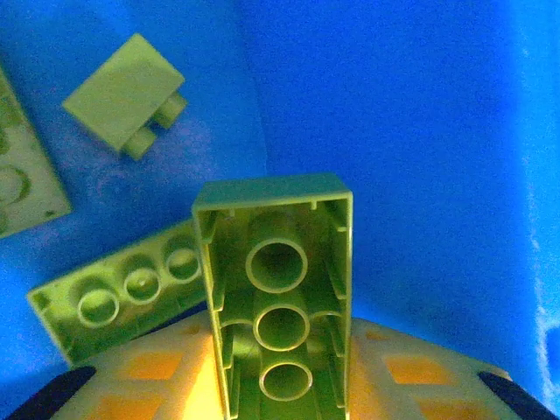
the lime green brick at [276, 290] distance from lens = 3.0 inches
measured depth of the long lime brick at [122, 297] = 4.8 inches
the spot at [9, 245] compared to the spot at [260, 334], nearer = the spot at [260, 334]
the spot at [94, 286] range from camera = 4.6 inches
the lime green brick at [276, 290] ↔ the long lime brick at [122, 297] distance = 2.9 inches
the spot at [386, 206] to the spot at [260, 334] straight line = 1.9 inches
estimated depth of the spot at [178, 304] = 5.1 inches
